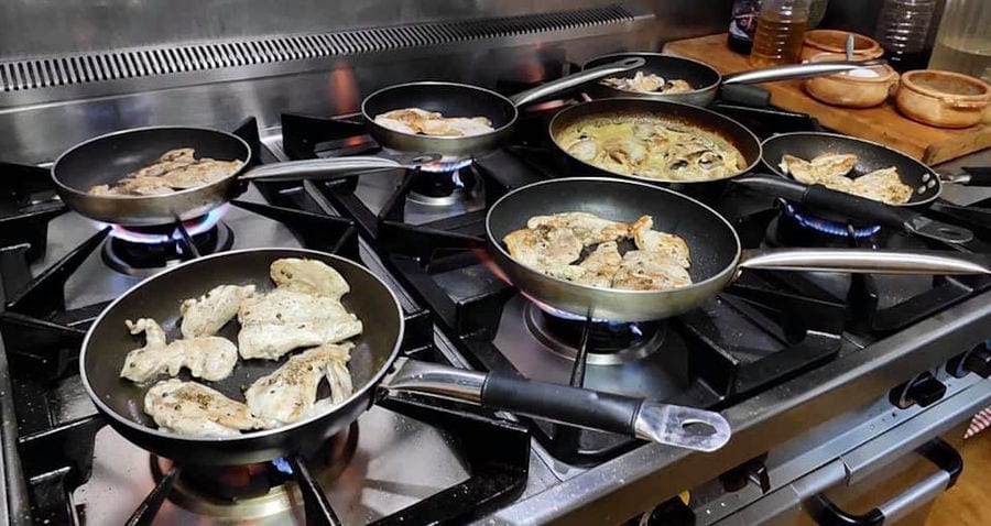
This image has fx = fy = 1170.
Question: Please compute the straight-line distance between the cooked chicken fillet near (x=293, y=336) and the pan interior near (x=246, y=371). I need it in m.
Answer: 0.05

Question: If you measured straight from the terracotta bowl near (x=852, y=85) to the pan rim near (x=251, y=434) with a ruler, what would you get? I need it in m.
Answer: 0.93

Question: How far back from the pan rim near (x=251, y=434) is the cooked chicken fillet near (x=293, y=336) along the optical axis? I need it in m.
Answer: 0.14

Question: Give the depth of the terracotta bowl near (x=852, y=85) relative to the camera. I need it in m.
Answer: 1.43

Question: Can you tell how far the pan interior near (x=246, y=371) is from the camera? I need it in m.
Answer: 0.93

